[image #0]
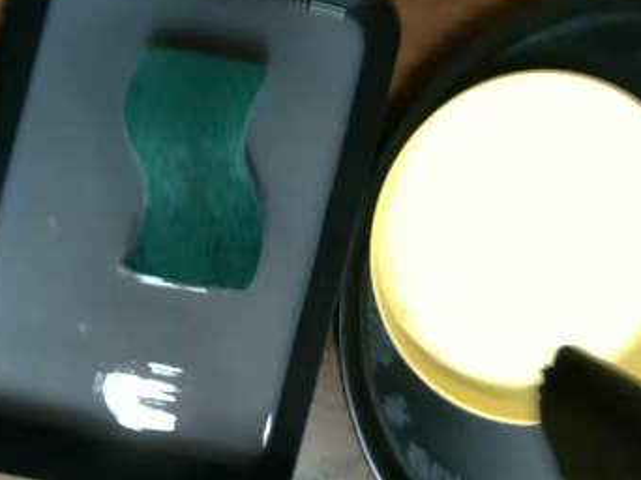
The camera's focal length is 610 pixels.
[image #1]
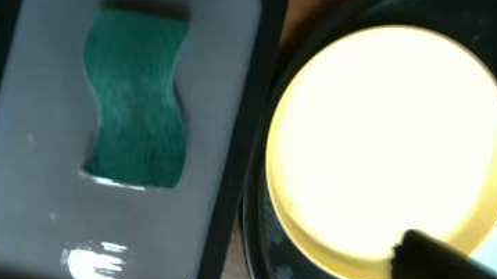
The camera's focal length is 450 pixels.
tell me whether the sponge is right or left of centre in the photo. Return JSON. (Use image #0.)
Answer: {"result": "left"}
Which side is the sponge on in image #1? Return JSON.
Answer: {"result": "left"}
